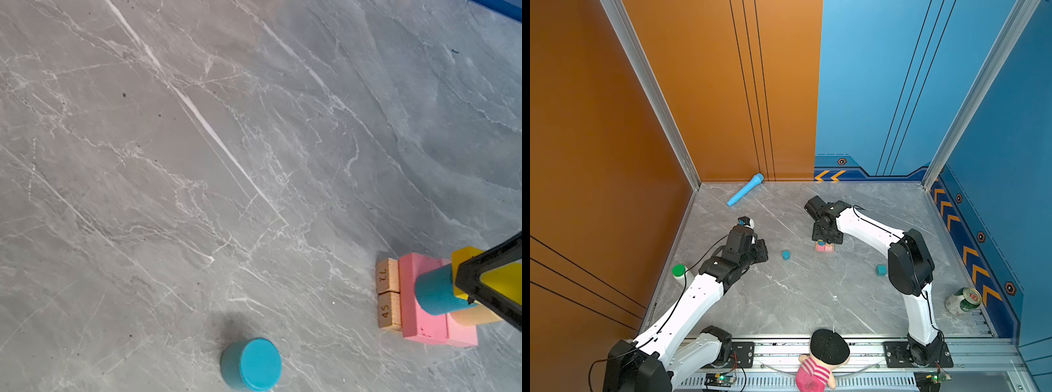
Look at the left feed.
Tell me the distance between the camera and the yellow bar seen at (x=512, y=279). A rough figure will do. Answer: 24 cm
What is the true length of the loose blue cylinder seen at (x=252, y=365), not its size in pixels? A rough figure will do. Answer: 4 cm
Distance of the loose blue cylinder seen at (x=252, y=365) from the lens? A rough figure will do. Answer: 23 cm
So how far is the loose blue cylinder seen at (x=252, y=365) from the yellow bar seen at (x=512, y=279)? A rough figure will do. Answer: 17 cm
